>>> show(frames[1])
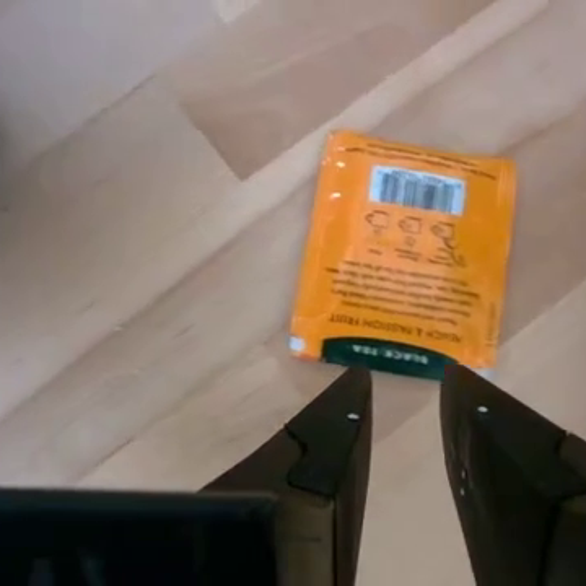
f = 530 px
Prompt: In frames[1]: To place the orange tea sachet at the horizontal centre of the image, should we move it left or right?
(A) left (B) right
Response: (A) left

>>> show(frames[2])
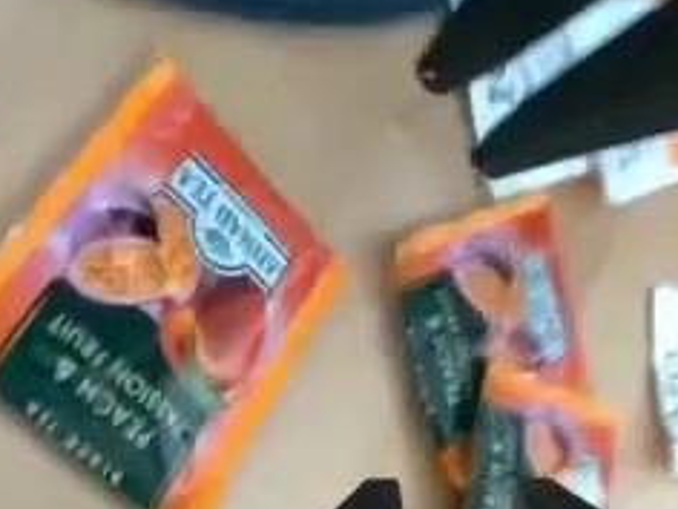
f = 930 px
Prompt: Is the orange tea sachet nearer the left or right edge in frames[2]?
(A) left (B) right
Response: (A) left

